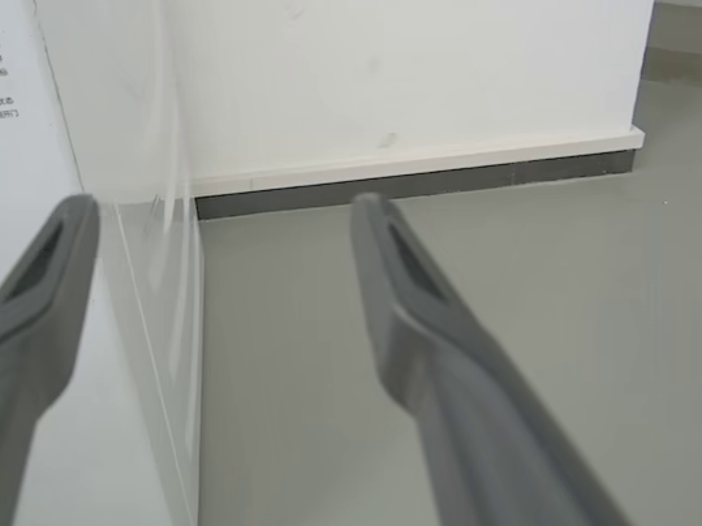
the spot at pixel (429, 405) depth (from camera) ... 4 in
the spot at pixel (429, 405) / the spot at pixel (271, 172) distance ... 37 in
larger camera distance the spot at pixel (481, 495) or the spot at pixel (319, 240) ... the spot at pixel (319, 240)
